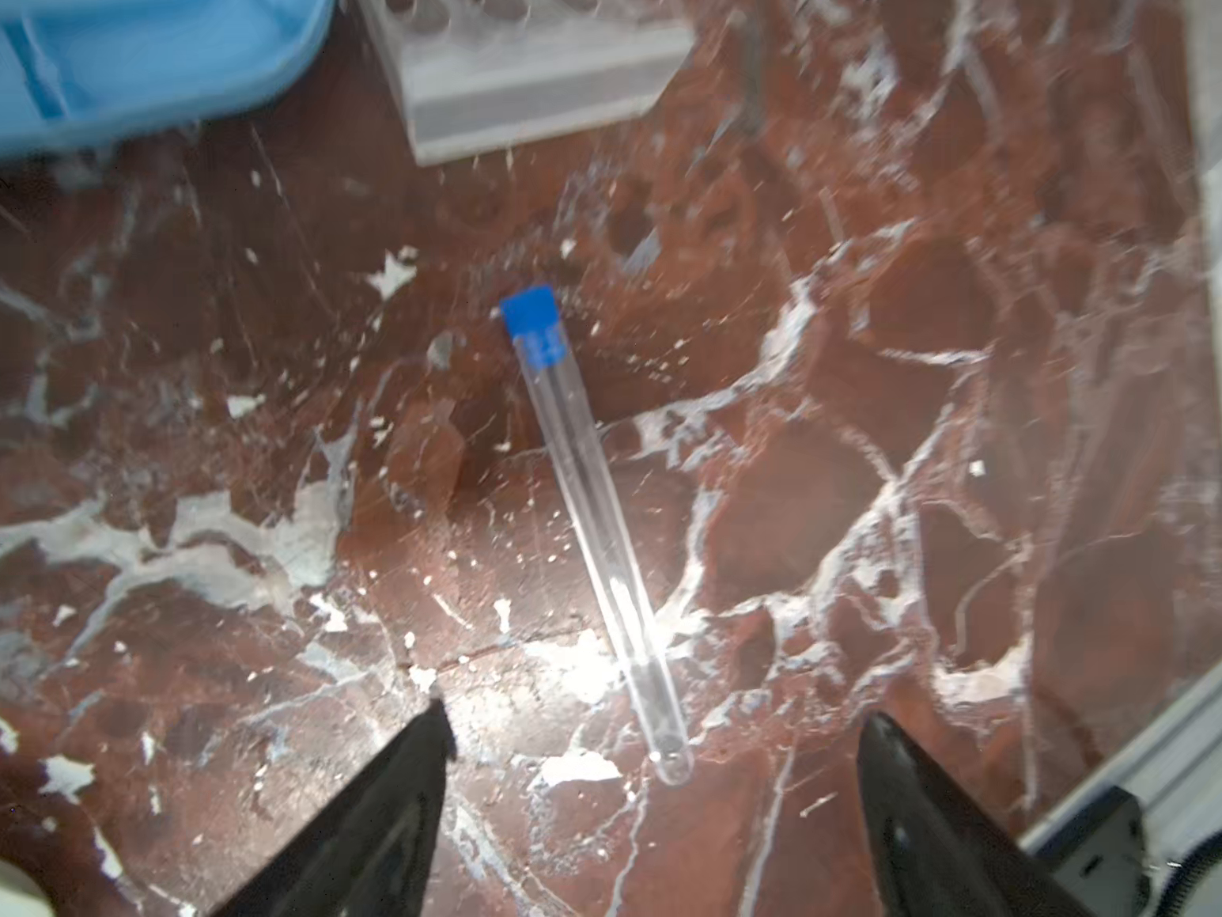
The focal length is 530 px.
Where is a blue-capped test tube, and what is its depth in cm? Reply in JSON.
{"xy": [530, 312], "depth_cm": 15.4}
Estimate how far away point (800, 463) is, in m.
0.205
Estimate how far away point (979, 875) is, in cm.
6.1
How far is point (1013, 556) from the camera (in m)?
0.251
